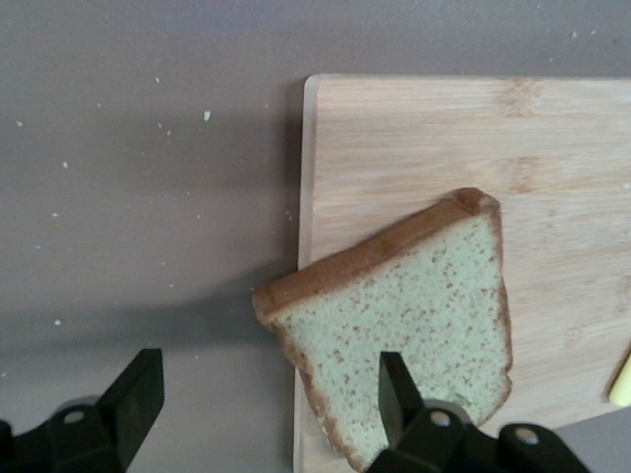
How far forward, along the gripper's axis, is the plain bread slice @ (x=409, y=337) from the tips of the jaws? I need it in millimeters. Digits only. 35
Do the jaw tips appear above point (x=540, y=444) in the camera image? yes
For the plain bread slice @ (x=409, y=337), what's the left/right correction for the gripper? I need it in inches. right by 2.4
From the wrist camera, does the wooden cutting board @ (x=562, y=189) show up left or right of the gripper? right
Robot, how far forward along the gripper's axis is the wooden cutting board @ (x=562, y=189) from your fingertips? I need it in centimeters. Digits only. 6.1
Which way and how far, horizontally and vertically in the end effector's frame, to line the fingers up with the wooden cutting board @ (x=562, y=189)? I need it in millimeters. right by 146, up by 64
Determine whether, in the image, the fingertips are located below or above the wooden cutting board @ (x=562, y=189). below
